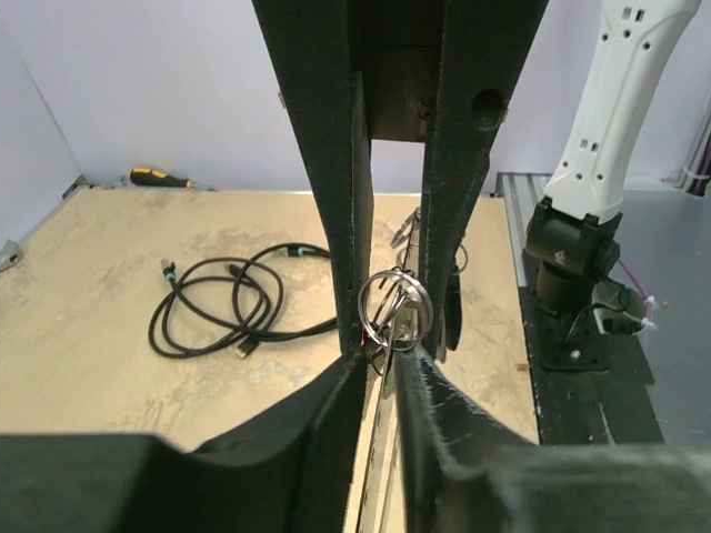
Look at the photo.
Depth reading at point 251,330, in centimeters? Around 55.0 cm.
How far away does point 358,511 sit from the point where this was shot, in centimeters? About 40.3 cm from the camera.
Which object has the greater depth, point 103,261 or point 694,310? That would be point 103,261.
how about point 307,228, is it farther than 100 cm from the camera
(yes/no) No.
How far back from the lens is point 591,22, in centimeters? Close to 60.0 cm.
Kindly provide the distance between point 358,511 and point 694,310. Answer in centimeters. Just about 43.9 cm.
